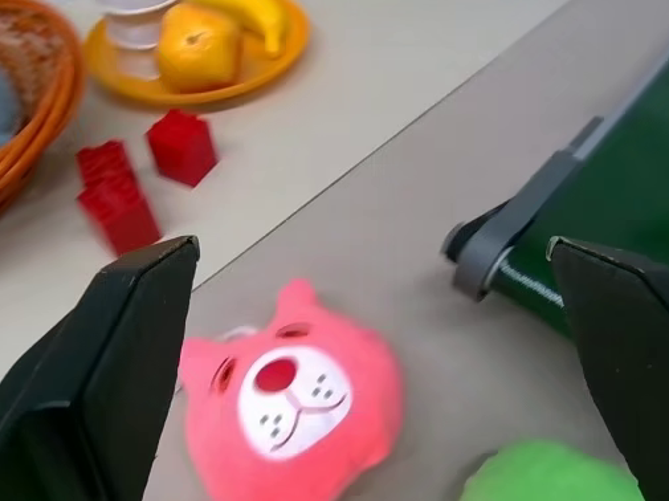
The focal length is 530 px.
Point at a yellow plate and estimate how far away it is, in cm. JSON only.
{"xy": [258, 68], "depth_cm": 43.9}
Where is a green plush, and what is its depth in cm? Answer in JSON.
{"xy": [535, 485], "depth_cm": 18.5}
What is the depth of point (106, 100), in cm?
41.8
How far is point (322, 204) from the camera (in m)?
0.345
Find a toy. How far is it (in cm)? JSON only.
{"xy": [179, 137], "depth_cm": 33.3}
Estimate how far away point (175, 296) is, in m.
0.088
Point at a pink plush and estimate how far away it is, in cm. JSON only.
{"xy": [294, 404], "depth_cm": 19.8}
